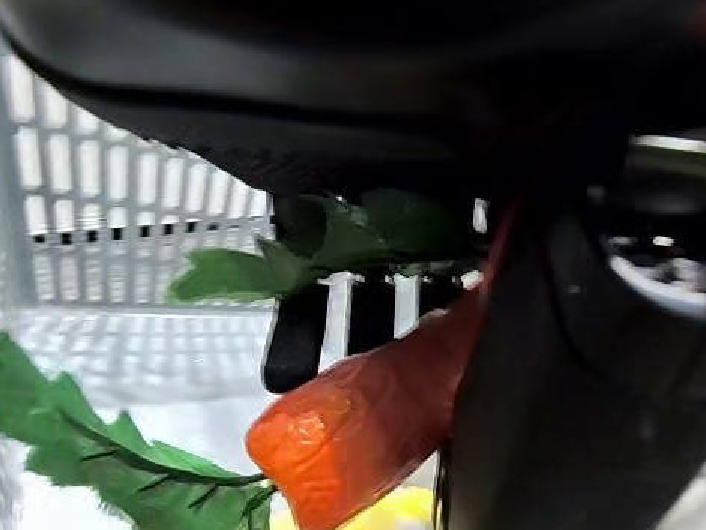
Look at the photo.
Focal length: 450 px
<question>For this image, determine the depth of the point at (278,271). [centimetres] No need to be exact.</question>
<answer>The camera is 12 centimetres from the point at (278,271).</answer>
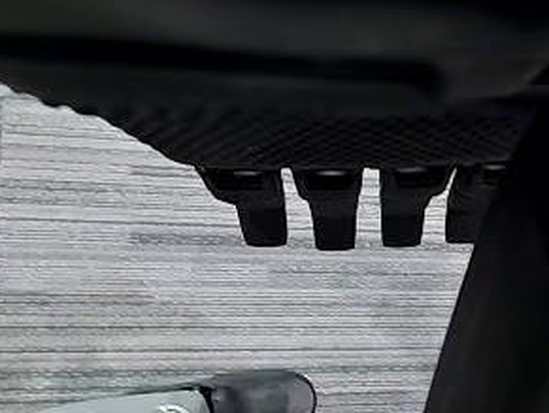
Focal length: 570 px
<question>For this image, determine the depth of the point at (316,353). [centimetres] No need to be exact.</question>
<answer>The camera is 58 centimetres from the point at (316,353).</answer>
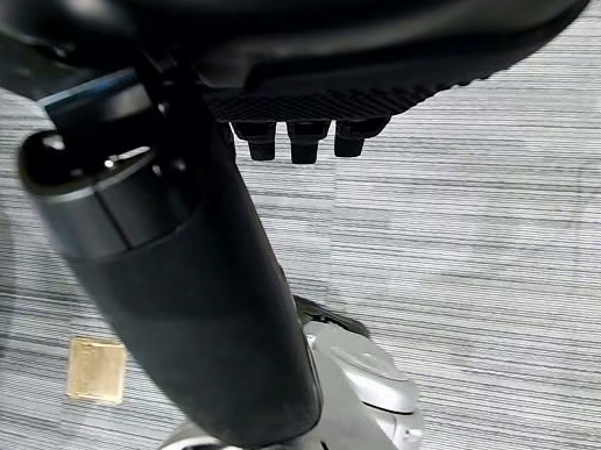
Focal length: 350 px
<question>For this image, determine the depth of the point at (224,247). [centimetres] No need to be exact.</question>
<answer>The camera is 6 centimetres from the point at (224,247).</answer>
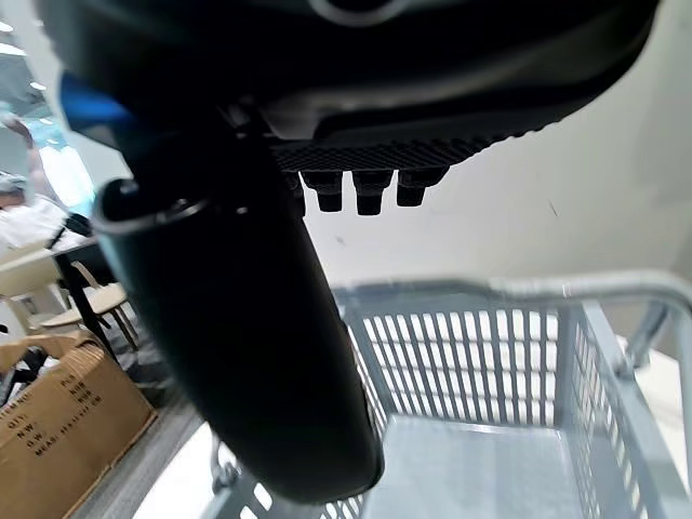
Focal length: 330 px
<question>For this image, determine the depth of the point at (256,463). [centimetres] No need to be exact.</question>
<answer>The camera is 8 centimetres from the point at (256,463).</answer>
